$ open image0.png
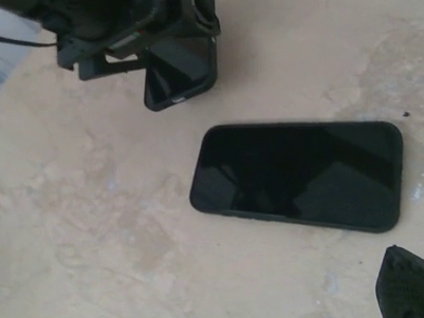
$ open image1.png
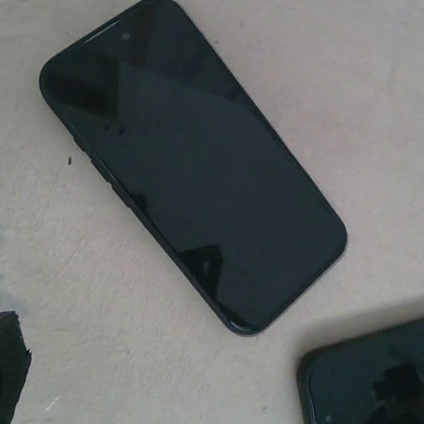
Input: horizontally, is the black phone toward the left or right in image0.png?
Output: Right
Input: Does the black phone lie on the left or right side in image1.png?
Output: Left
